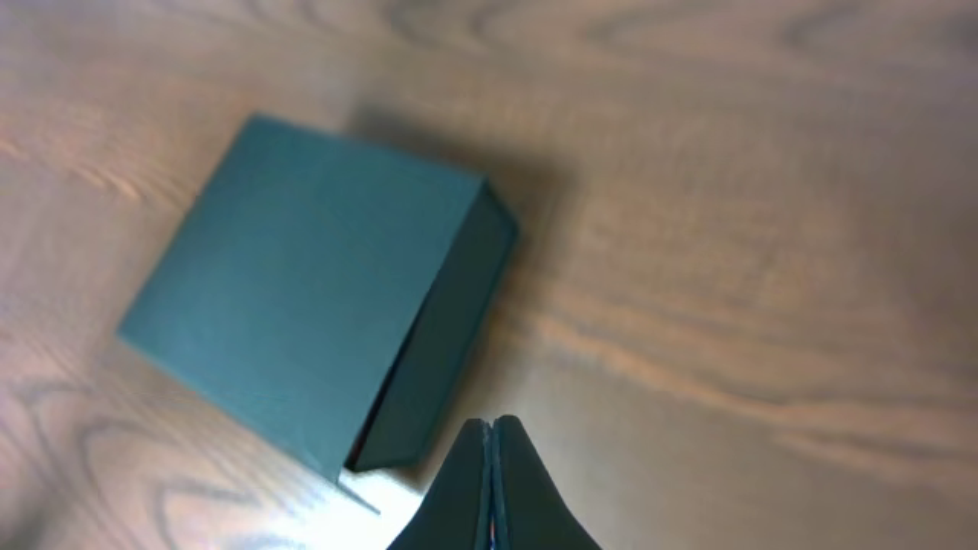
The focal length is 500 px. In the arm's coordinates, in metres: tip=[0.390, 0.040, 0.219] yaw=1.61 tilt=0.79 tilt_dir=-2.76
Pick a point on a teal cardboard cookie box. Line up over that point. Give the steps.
Teal cardboard cookie box: at (307, 310)
Spot straight below the gripper: (606, 435)
Error right in the picture ≈ -0.157 m
Error up in the picture ≈ 0.069 m
Picture right, in the arm's axes = (cos(yaw), sin(yaw)) = (cos(1.61), sin(1.61)) = (-0.039, 0.999)
Picture up, in the arm's axes = (-sin(yaw), cos(yaw)) = (-0.999, -0.039)
Move = error right × picture right + error up × picture up = -0.157 × (-0.039, 0.999) + 0.069 × (-0.999, -0.039) = (-0.063, -0.160) m
Target = tip + move = (0.390, 0.040) + (-0.063, -0.160) = (0.327, -0.120) m
Distance to move = √((-0.063)² + (-0.160)²) = 0.172 m
Already lined up (within 0.02 m)? 0.172 ≥ 0.02, so no
